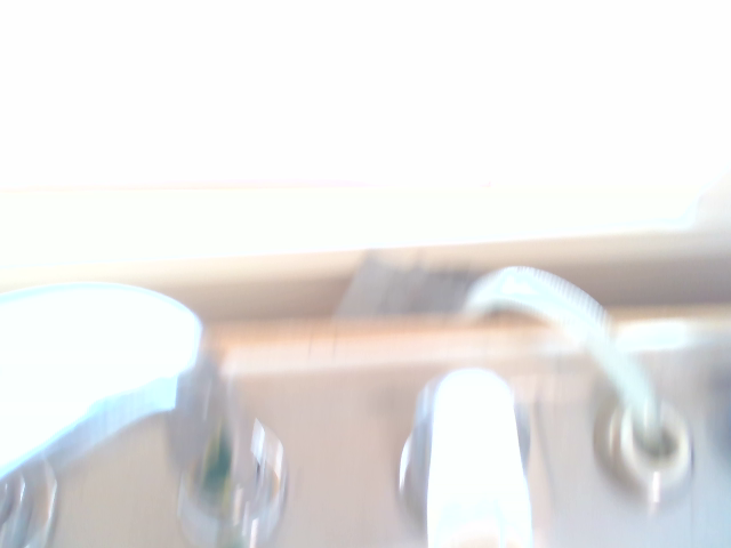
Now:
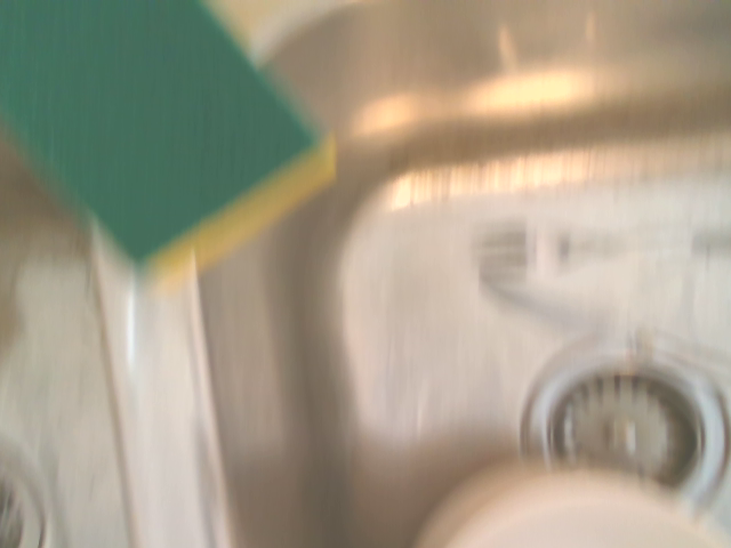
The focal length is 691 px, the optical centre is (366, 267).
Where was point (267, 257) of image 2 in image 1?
out of view
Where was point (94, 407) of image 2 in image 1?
out of view
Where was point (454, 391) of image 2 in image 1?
out of view
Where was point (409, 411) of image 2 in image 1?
out of view
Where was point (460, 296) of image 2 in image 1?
out of view
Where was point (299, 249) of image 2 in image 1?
out of view
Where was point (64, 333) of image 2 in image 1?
out of view
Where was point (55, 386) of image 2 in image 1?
out of view
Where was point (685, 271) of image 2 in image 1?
out of view
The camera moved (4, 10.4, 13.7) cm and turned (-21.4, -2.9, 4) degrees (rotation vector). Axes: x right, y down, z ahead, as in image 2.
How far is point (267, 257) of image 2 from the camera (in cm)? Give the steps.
Match in image 1: out of view, so can't triangulate
Estimated depth ≈ 38.4 cm
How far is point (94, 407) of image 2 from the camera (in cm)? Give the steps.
Match in image 1: out of view, so can't triangulate
Estimated depth ≈ 38.6 cm
